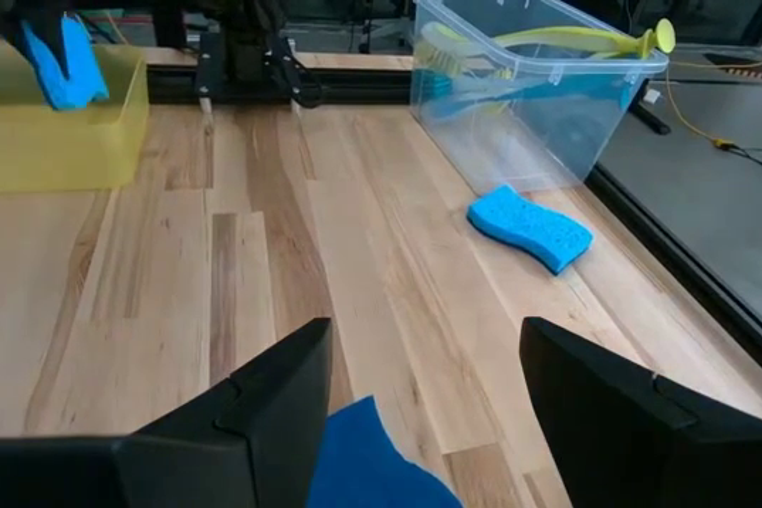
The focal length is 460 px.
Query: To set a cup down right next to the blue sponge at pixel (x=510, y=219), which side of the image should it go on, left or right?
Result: right
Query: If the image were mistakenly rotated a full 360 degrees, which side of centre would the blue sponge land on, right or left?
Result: right
